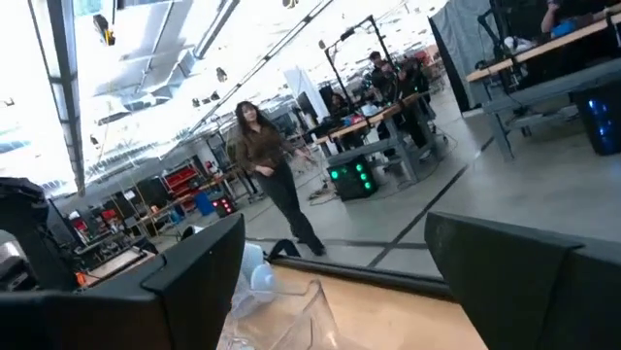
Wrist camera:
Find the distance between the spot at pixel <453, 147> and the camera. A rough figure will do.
Close to 3.9 m.
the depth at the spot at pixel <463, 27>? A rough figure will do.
Approximately 4.8 m.
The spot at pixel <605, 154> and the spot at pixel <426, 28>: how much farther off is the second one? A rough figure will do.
Approximately 3.0 m.
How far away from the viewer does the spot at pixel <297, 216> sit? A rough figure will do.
Roughly 2.9 m from the viewpoint.
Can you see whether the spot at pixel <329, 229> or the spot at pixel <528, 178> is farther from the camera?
The spot at pixel <329, 229> is the farther one.
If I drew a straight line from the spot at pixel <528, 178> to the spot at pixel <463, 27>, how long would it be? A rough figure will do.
Straight line: 3.4 m.
